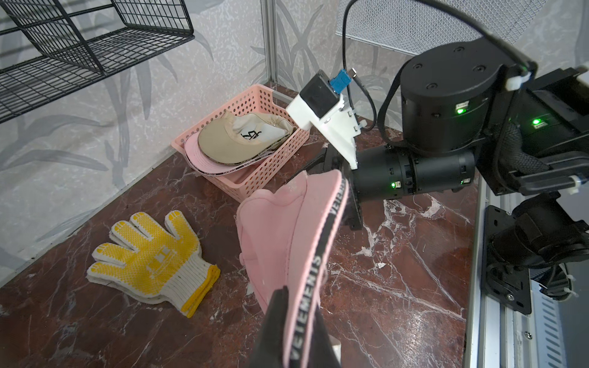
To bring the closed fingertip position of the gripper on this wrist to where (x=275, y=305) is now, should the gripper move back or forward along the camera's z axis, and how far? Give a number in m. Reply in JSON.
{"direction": "back", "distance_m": 0.018}

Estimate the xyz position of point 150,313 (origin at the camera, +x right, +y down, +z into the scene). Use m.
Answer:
(-0.235, 0.202, 0.341)

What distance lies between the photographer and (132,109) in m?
0.461

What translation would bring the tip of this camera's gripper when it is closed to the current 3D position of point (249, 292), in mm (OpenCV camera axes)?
(-77, 130, 267)

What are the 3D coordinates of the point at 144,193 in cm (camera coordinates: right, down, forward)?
(-34.3, 2.3, 47.5)

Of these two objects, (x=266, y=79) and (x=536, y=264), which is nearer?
(x=536, y=264)

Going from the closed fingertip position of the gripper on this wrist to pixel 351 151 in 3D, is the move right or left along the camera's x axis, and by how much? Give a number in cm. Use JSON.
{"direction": "right", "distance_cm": 6.0}

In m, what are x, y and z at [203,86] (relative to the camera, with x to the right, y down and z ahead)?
(-0.258, -0.259, 0.595)

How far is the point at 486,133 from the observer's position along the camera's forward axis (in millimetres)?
169

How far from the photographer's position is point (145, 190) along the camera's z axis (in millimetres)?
480

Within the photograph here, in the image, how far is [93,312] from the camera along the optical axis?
1.116 ft

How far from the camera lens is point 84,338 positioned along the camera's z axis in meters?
0.320

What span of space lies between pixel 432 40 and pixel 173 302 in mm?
746

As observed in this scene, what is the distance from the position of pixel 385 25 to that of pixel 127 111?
650mm

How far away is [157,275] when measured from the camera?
0.362 meters

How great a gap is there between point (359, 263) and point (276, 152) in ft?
0.875

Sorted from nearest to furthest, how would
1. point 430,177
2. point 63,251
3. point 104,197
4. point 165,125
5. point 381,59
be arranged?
1. point 430,177
2. point 63,251
3. point 104,197
4. point 165,125
5. point 381,59

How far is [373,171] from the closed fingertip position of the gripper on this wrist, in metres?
0.156

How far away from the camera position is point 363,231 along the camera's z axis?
432 mm

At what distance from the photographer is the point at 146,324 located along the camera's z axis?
0.332m

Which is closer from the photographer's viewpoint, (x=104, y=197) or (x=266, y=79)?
(x=104, y=197)

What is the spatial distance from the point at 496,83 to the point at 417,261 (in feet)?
1.141

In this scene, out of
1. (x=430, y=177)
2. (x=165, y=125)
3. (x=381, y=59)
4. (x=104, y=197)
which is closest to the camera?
(x=430, y=177)

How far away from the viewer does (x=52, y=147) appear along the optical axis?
0.375 metres

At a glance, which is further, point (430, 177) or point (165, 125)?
point (165, 125)

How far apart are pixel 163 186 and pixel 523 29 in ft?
2.655

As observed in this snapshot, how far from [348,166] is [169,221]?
15.18 inches
